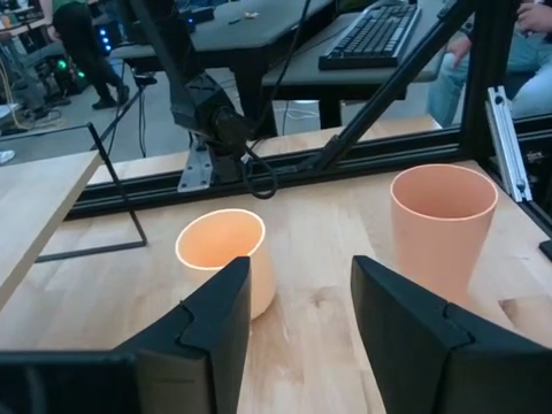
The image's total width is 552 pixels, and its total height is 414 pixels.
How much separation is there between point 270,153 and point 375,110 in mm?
221

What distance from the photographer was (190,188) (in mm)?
568

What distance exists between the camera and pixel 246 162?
1.880 feet

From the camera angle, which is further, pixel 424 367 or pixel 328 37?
pixel 328 37

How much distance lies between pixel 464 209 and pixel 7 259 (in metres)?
0.366

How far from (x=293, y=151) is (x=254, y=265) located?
36.6cm

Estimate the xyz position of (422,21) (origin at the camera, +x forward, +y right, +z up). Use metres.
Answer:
(0.918, 0.359, 0.455)

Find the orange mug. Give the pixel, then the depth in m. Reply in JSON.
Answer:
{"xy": [223, 247], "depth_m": 0.390}

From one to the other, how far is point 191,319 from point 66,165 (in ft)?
1.331

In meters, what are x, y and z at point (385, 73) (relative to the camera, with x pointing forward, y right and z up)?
(0.698, 0.204, 0.249)

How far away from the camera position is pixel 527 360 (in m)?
0.045

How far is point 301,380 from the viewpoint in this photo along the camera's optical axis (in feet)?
1.040

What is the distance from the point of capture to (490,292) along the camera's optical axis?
0.359 m

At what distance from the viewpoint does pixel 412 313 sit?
71mm

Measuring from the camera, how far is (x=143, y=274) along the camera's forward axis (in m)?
0.460

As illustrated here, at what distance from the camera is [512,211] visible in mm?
448

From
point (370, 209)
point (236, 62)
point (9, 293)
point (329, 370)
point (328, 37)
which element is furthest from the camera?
point (328, 37)

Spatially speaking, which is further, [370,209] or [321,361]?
[370,209]
